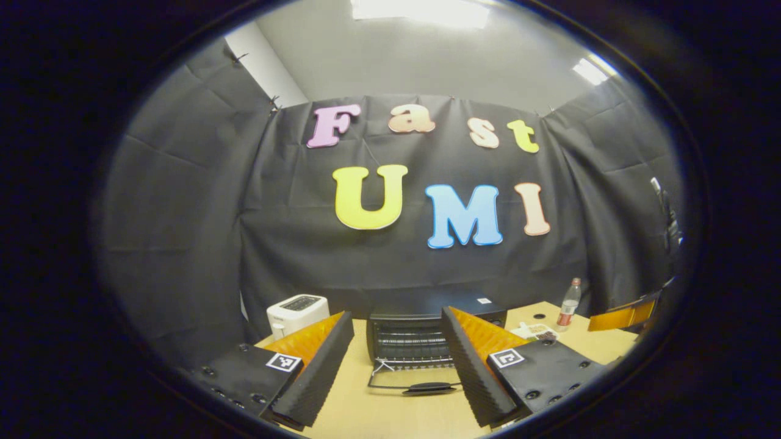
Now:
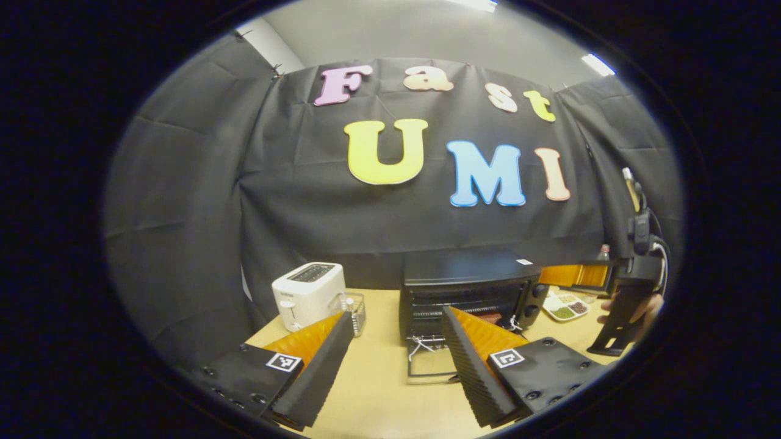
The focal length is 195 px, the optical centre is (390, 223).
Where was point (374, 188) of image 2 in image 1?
[358, 231]
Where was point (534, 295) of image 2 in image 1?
hidden
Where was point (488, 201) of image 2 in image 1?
[464, 242]
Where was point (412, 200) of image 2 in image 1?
[393, 242]
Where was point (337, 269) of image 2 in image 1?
[322, 301]
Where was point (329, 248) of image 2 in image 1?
[317, 283]
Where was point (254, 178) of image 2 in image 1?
[253, 216]
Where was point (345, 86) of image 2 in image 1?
[335, 128]
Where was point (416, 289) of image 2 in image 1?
[380, 322]
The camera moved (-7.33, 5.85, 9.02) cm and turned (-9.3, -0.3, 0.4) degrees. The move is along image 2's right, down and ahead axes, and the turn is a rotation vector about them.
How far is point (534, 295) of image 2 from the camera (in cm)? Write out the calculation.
In image 1: hidden, so can't triangulate
Estimated depth ~ 33.2 cm
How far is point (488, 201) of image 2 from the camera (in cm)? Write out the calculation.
In image 1: (464, 242)
Lens distortion: too large to triangulate
Estimated depth ~ 72.5 cm
